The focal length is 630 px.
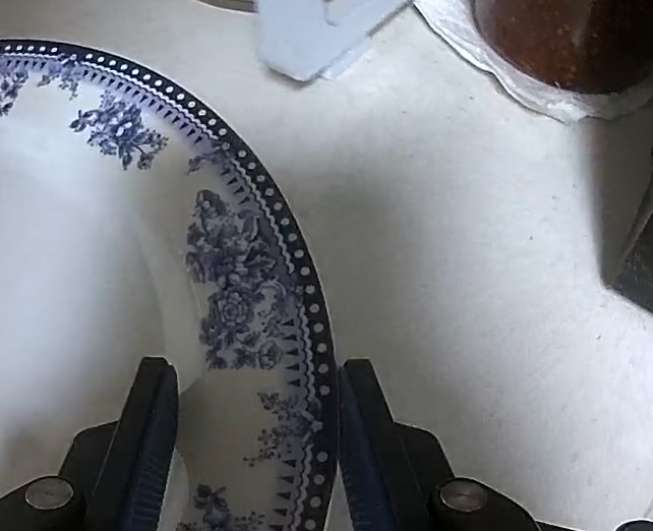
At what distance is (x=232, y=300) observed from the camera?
0.430ft

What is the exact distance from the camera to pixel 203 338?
0.13 m

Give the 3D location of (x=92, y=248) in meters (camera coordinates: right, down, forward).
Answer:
(-0.057, -0.004, 0.147)

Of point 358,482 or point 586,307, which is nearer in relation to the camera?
point 358,482

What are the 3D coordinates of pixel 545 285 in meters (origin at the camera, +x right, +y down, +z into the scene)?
(0.070, 0.007, 0.192)

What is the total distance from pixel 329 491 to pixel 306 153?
0.14m

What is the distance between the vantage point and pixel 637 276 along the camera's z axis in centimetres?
17.8

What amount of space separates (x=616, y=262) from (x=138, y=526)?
0.17 metres

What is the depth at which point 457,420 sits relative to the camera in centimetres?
16.9

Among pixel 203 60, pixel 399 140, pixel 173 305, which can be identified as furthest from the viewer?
pixel 203 60

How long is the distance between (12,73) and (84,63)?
0.079 ft

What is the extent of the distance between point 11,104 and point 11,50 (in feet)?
0.06

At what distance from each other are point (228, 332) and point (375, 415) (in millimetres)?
41

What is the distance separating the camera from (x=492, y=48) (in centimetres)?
24.3

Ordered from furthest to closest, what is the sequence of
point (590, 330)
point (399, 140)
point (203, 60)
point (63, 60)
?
point (203, 60) > point (399, 140) > point (590, 330) > point (63, 60)

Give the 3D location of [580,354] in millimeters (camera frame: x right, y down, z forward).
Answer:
(77, 28, 179)

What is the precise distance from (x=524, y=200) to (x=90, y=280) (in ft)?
0.47

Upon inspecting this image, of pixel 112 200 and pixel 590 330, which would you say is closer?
pixel 112 200

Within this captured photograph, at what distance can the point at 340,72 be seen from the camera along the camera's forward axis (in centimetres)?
24.2

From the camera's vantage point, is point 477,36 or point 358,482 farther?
point 477,36

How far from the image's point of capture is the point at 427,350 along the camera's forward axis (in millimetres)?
180

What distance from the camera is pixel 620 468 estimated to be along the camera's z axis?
0.524 feet

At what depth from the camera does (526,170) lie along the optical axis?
21.7cm
